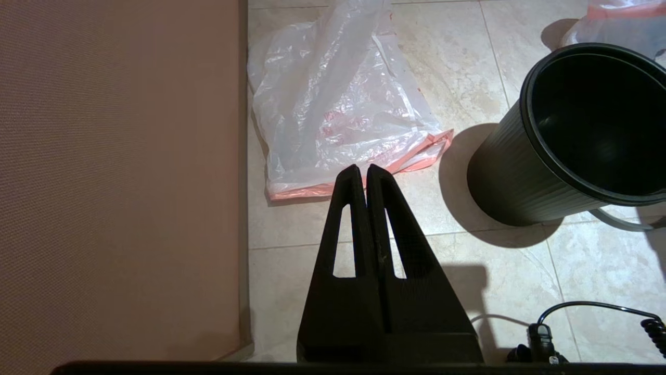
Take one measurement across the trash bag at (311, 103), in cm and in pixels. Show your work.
Actual size ≈ 37.4 cm
Edges: (256, 120), (412, 74)
Apparent size = sqrt((412 - 256)^2 + (120 - 74)^2) = 163 px
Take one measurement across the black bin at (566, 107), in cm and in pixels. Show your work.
Actual size ≈ 25.6 cm
Edges: (566, 47), (566, 215)
Apparent size = 215 - 47 = 168 px
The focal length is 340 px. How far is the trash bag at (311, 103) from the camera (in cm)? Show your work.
Depth = focal length * actual size / apparent size = 340 * 37.4 / 163 = 78.0 cm
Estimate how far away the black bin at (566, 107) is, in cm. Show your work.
Depth = focal length * actual size / apparent size = 340 * 25.6 / 168 = 51.8 cm
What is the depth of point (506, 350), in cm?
62.3
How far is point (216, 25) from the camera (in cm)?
60.8
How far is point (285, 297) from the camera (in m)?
0.644
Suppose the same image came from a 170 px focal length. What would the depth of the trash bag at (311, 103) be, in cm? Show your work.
Depth = focal length * actual size / apparent size = 170 * 37.4 / 163 = 39.0 cm
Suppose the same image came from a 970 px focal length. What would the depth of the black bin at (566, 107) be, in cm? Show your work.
Depth = focal length * actual size / apparent size = 970 * 25.6 / 168 = 147.8 cm
